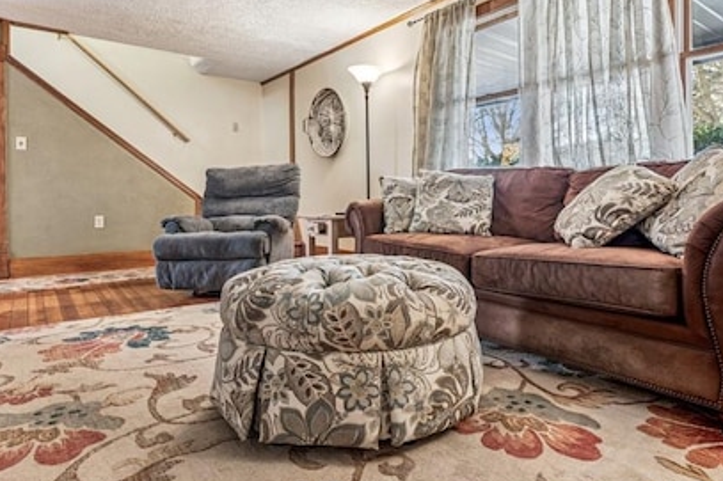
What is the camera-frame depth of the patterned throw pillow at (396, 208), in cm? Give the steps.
Edge pixels: (398, 177), (398, 233)
Actual size across the view ≈ 33.1 cm
Size in pixels = 233 - 177 = 56 px
Focal length ≈ 500 px
Distance = focal length × actual size / size in pixels = 500 × 33.1 / 56 = 295.5 cm
